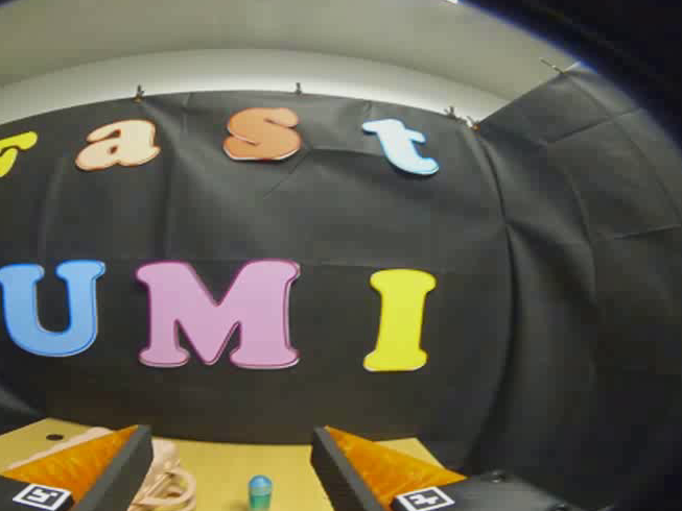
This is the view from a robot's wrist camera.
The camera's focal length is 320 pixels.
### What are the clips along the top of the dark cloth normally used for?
Holding fabric in place

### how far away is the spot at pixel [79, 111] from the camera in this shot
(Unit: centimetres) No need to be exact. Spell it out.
sixty-two centimetres

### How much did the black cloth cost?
Can't tell from the photo

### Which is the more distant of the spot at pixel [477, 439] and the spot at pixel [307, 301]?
the spot at pixel [477, 439]

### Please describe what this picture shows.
A two-jawed gripper with orange pads points over a yellowish tabletop holding a small blue-green item and a pale item, in front of a black cloth with colourful letters on it.

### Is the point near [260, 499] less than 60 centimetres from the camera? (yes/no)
yes

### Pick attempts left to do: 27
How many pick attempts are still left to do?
There are 27 pick attempts left to do.

